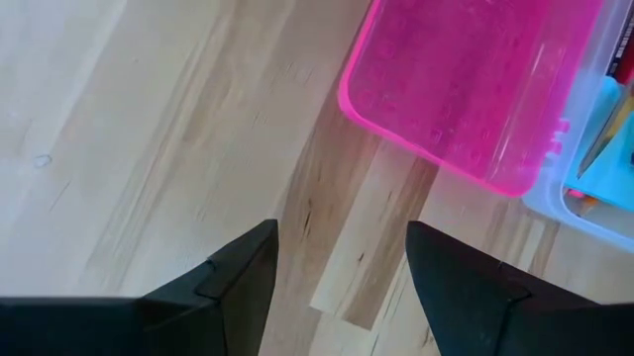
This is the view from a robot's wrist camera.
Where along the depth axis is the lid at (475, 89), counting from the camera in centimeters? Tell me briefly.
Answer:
Approximately 22.4 cm.
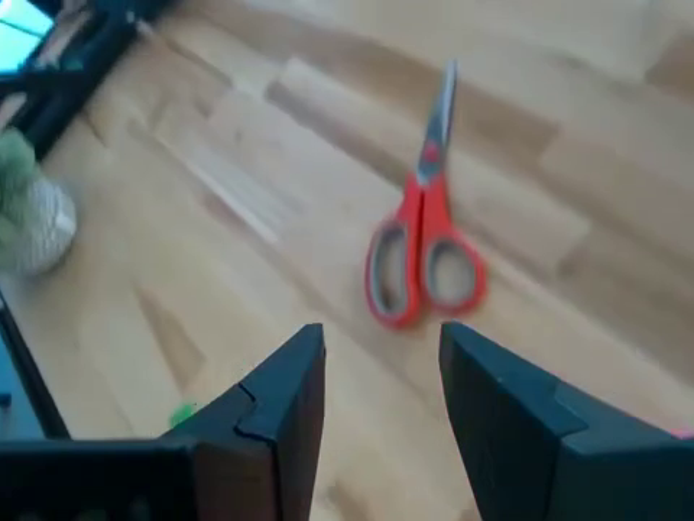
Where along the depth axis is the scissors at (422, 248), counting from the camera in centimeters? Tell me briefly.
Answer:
Approximately 29.3 cm.
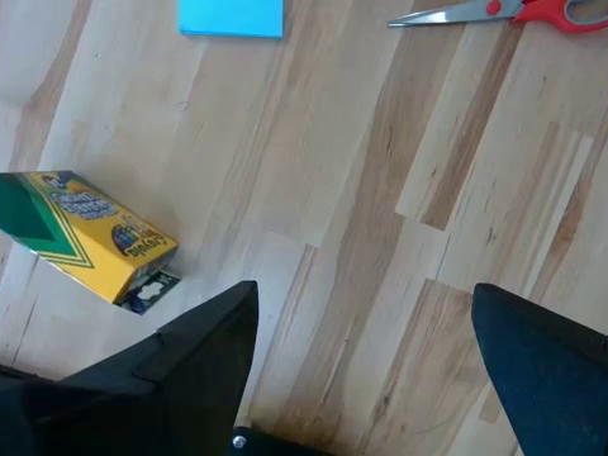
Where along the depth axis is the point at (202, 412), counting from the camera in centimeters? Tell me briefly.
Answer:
Approximately 7.2 cm.
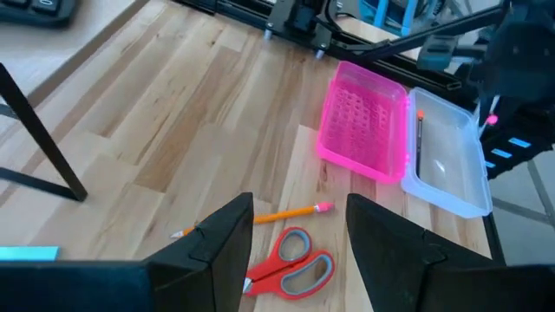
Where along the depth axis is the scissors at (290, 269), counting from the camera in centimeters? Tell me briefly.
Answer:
Approximately 30.9 cm.
